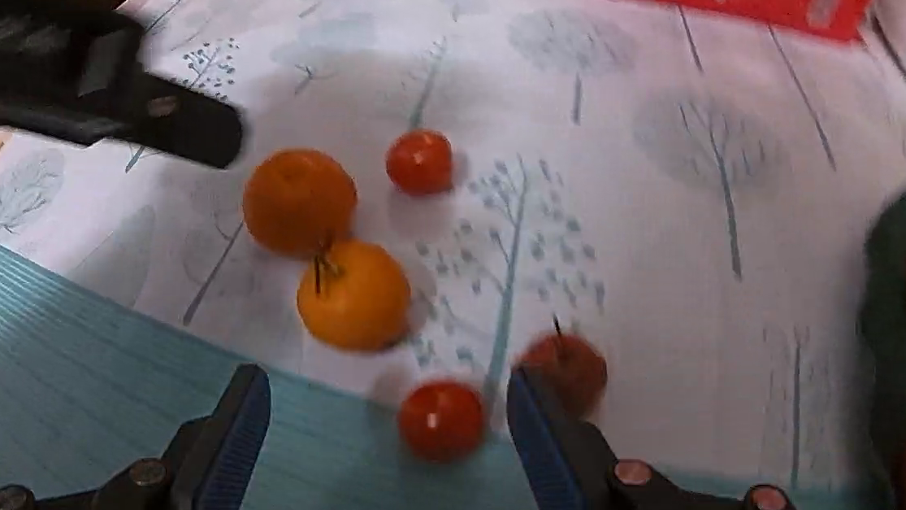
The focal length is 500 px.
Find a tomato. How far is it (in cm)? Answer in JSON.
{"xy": [442, 416], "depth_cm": 14.4}
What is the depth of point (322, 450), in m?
0.164
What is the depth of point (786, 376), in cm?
14.8
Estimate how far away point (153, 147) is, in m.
0.113
